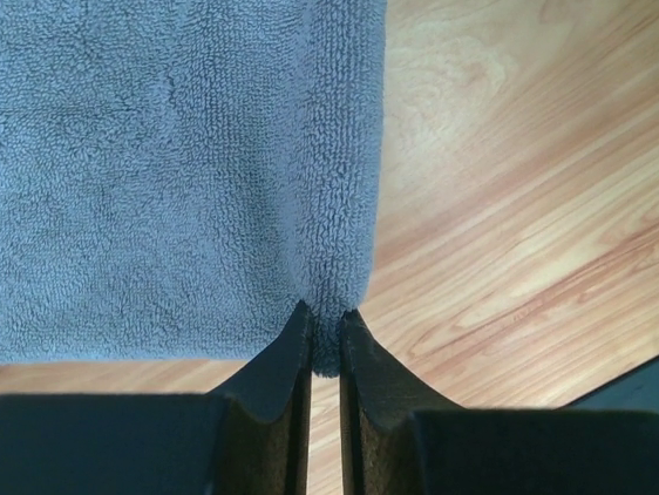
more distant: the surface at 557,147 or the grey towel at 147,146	the surface at 557,147
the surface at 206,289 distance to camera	7.0 in
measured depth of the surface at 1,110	6.0 in
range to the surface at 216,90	6.3 in
